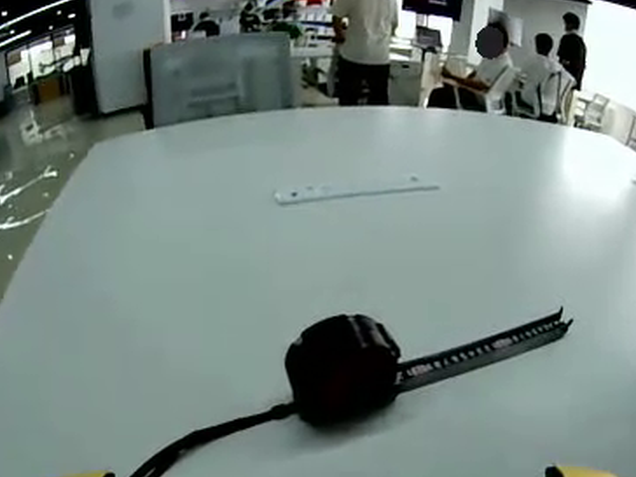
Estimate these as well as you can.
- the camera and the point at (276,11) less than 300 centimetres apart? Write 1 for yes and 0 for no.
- 0
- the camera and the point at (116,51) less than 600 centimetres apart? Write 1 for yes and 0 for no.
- 1
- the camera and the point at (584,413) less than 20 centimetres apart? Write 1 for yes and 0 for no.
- 0
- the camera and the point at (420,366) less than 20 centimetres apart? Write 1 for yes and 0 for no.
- 0
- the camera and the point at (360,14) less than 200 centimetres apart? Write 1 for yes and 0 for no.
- 0
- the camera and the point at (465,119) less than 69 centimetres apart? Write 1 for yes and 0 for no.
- 0
